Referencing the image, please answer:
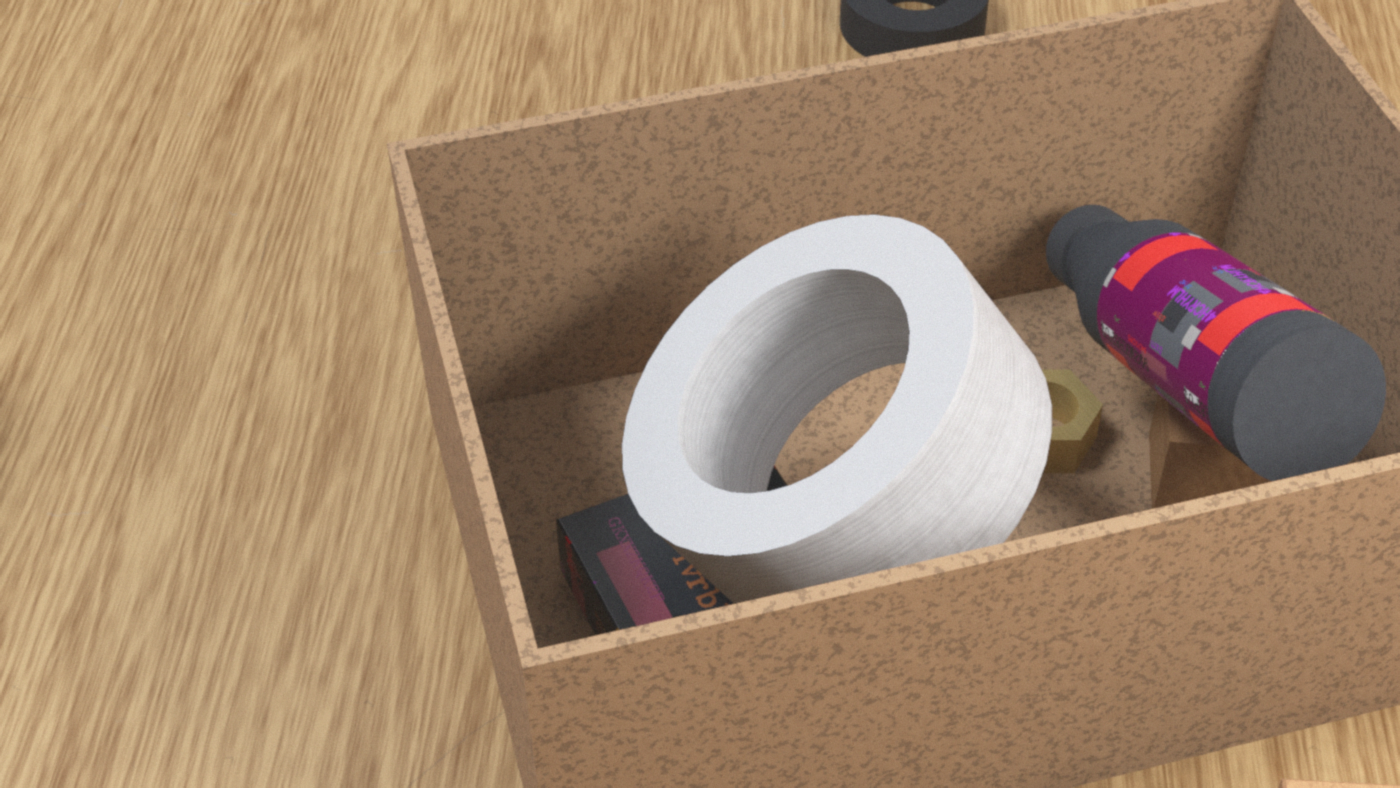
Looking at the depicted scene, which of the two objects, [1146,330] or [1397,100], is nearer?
[1146,330]

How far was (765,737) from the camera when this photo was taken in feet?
1.697

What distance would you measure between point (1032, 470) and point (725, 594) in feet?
0.313

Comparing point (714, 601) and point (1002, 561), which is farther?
point (714, 601)

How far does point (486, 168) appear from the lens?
2.003 feet

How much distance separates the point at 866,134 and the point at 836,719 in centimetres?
21.0

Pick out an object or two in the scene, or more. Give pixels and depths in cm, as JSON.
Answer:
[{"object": "bottle", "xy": [1221, 341], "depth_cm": 55.7}]

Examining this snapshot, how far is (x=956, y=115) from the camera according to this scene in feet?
2.125

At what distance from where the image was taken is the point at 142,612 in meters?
0.629

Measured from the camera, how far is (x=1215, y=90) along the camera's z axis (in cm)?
67.1

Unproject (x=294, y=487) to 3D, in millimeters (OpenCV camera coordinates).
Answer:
(-136, 31, 664)

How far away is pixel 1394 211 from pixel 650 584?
0.839ft

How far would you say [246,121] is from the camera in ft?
2.612

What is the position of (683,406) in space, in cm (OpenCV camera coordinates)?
(-0.5, 0.4, 57.8)

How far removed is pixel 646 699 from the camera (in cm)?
49.0

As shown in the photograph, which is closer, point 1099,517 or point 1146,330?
point 1146,330

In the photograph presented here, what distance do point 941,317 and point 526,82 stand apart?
326 mm

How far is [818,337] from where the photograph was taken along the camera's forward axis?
0.599 metres
